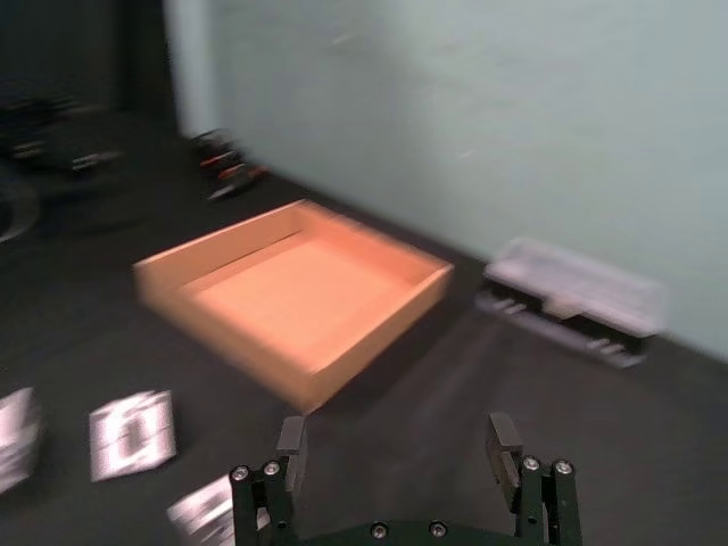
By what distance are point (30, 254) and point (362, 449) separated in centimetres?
38.1

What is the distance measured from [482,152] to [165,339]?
62.0cm

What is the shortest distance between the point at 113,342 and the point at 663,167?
0.717 meters

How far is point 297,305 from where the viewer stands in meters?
0.427

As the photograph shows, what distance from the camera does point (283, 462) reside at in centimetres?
13.9

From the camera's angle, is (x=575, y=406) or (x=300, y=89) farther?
(x=300, y=89)

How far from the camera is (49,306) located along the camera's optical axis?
0.379 metres

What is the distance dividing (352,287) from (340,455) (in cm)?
19.9

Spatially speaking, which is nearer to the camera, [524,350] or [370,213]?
[524,350]

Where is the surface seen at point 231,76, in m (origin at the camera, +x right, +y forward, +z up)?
(-0.320, 1.083, 0.480)

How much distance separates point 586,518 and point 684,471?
10.3 centimetres

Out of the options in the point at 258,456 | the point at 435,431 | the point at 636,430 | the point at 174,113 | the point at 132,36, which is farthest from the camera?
the point at 174,113

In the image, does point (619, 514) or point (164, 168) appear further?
point (164, 168)

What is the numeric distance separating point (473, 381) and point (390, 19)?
687 millimetres

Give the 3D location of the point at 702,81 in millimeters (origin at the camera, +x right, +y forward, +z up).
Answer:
(438, 574, 249)

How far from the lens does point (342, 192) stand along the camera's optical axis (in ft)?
3.307

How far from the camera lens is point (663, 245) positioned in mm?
668

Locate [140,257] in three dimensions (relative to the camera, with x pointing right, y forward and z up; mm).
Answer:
(-230, 460, 17)

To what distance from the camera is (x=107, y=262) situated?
44.4cm

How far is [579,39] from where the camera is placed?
637mm

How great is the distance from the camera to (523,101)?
2.336ft

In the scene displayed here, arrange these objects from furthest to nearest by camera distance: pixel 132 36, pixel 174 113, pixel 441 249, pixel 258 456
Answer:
pixel 174 113, pixel 132 36, pixel 441 249, pixel 258 456

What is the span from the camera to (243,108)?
3.603 ft
